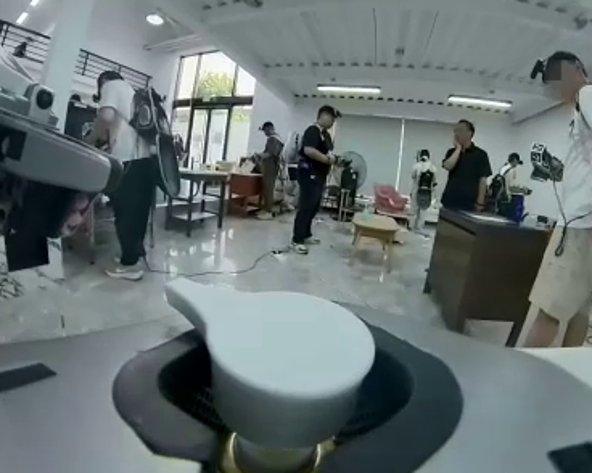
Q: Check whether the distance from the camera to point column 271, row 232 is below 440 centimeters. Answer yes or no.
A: Yes.
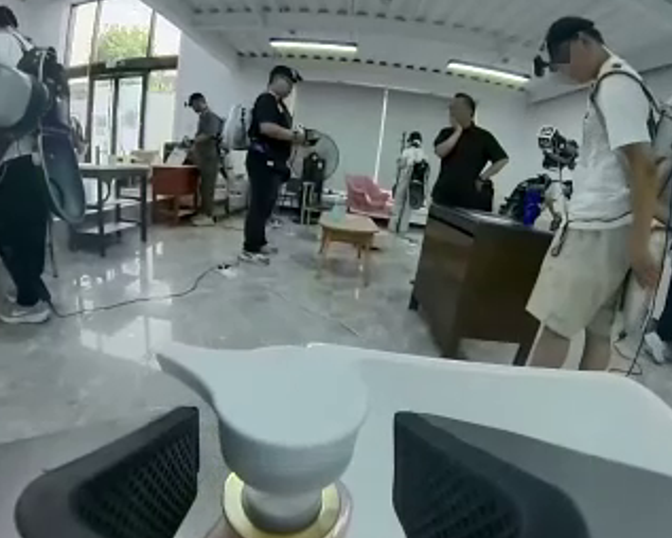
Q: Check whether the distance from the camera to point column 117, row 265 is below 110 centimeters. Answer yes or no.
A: No.
